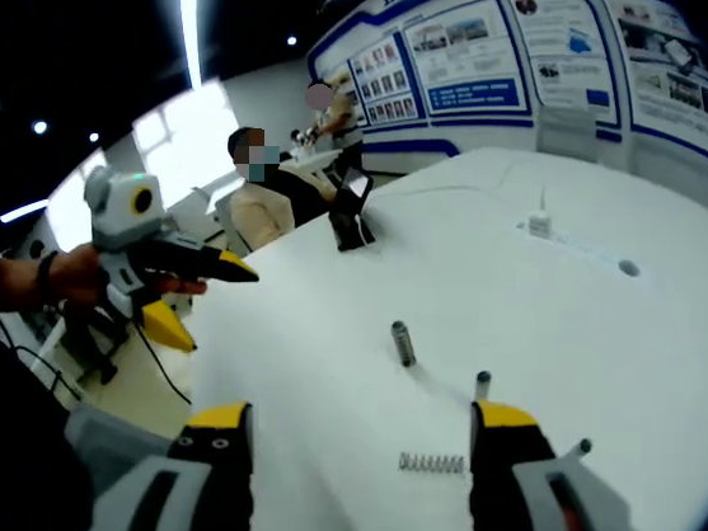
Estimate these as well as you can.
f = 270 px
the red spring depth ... not in view
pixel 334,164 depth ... 2.159 m
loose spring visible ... true
